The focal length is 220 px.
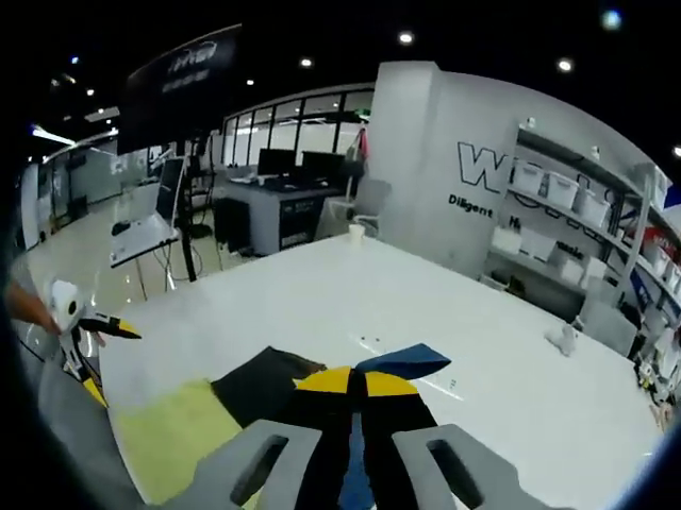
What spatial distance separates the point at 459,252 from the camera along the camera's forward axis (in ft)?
7.85

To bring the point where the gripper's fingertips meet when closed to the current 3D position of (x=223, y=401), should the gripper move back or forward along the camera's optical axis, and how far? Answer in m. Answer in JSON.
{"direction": "forward", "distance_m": 0.156}

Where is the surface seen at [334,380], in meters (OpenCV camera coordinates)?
(-0.008, 0.052, 0.093)

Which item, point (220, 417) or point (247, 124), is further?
point (247, 124)

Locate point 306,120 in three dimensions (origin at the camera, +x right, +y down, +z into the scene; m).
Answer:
(-0.878, -2.778, 3.576)

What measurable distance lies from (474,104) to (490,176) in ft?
2.89

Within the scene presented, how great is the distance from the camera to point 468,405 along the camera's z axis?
34.4 centimetres

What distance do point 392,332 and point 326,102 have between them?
4152 millimetres

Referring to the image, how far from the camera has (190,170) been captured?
2371 mm

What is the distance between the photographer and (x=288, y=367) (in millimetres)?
384

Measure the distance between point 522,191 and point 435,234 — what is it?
123.0cm

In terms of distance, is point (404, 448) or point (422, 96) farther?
point (422, 96)

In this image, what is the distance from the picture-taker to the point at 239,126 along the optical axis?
180.50 inches

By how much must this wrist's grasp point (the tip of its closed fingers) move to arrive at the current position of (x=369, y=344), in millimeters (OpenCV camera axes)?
(26, 121, 353)

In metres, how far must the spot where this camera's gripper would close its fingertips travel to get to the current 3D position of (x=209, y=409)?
0.34

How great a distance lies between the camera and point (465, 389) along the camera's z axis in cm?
38.1

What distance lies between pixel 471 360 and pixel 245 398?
19.56 inches

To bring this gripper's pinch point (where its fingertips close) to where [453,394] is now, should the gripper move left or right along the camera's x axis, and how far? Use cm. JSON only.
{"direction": "right", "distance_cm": 19.3}

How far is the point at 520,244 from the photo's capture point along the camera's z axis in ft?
4.96

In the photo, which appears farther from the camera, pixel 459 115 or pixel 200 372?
pixel 459 115

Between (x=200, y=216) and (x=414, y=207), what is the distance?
3.48m

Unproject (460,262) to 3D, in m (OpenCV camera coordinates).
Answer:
(1.243, -0.036, 2.410)

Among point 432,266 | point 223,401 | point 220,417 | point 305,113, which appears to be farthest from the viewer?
point 305,113

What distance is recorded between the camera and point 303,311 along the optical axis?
549 millimetres

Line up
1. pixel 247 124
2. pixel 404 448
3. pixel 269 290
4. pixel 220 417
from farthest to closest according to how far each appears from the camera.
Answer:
pixel 247 124 → pixel 269 290 → pixel 220 417 → pixel 404 448

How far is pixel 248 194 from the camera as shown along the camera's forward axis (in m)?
2.26

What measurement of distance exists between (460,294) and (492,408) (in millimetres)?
465
